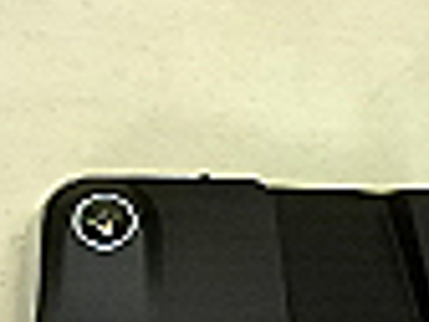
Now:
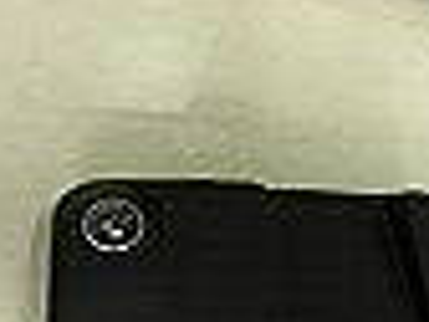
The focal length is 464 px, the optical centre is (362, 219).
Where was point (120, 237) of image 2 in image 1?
[110, 232]
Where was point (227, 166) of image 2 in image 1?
[229, 163]
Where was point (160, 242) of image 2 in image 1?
[152, 238]
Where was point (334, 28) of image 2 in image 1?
[339, 24]
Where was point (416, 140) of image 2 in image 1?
[422, 138]
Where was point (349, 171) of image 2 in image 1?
[354, 169]
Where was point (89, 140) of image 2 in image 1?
[88, 137]
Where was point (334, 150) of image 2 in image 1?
[338, 148]
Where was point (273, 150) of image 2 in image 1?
[276, 148]
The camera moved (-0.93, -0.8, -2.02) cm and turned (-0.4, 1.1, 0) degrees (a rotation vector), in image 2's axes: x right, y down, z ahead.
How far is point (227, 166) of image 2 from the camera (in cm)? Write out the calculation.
Match in image 1: (229, 163)
Lens distortion: small
With the camera's turn undone = (229, 163) rotated by (0.4, -1.1, 0) degrees = (219, 159)
Disparity in x = 219 - 227 = -8 px, too small to triangulate
Depth: about 84.6 cm
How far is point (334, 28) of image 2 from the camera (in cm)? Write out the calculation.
Match in image 1: (339, 24)
Lens distortion: small
With the camera's turn undone = (339, 24) rotated by (0.4, -1.1, 0) degrees = (330, 20)
Disparity in y = 20 - 28 = -8 px, too small to triangulate
Depth: about 105.7 cm
